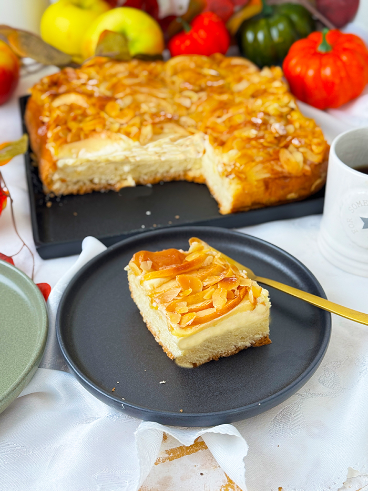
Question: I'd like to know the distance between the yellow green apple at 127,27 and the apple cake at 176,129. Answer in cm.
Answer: Around 17.1 cm, point to point.

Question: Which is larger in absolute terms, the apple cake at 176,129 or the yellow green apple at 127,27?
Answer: The apple cake is bigger in reality.

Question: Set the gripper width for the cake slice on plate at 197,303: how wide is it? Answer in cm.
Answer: Probably around 8.0 cm.

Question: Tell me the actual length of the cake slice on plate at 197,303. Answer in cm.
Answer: It's 11.3 cm long.

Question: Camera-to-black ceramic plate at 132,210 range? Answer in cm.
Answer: Roughly 68.5 cm.

